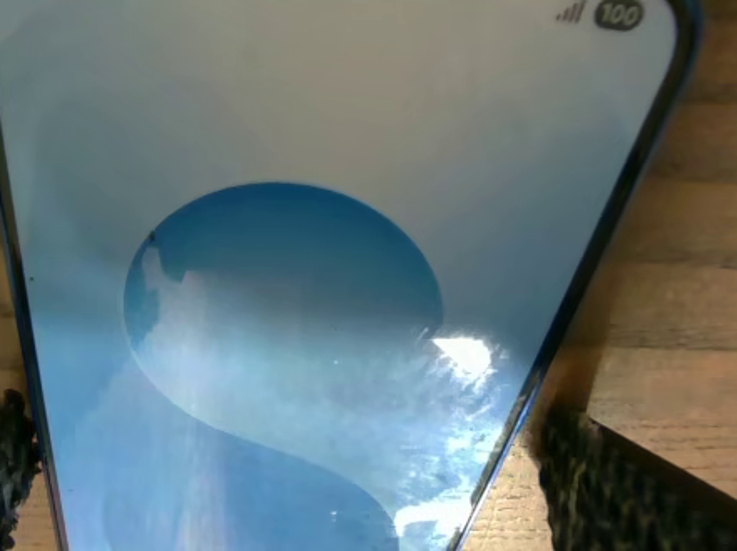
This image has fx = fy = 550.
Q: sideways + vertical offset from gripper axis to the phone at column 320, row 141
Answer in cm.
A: 0.4 right, 5.6 up
